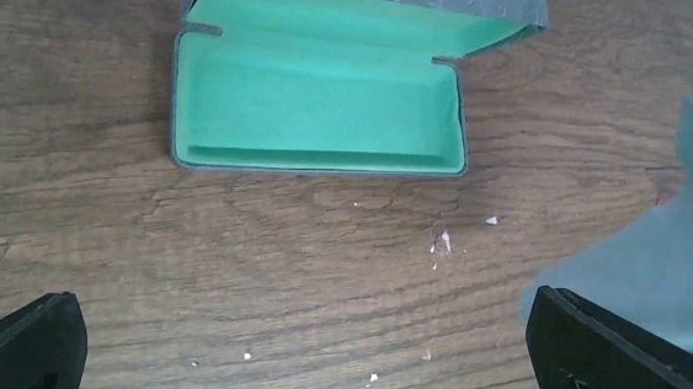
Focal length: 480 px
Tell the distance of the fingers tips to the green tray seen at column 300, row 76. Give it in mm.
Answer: About 178 mm.
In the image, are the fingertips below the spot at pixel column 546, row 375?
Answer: No.
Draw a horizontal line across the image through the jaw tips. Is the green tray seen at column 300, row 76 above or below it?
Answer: Above.
